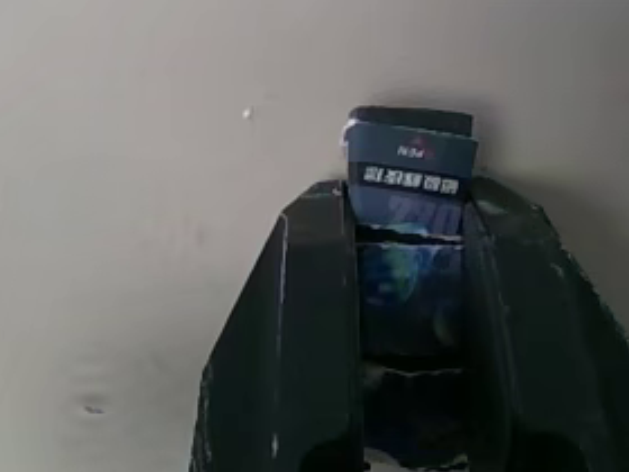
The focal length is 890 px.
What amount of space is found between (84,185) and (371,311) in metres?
0.044

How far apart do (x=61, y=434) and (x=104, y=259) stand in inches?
0.95

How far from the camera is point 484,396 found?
3.70 inches

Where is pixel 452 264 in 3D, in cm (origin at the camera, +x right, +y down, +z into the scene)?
(1.7, 0.3, 11.0)

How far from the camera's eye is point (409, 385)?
10.9 centimetres

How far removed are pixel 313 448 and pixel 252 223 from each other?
0.158 feet

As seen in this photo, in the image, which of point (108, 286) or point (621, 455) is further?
point (108, 286)

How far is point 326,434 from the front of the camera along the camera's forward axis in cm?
7.9

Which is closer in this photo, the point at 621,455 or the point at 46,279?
the point at 621,455

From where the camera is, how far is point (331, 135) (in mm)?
121

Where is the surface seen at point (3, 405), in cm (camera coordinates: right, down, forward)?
(-4.2, 2.3, 12.3)

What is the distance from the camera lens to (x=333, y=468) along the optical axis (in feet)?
0.261

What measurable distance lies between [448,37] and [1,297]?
0.071 meters

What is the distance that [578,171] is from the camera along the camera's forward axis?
0.119 m

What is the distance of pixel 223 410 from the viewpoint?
8.6cm

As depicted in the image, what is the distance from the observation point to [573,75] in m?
0.118
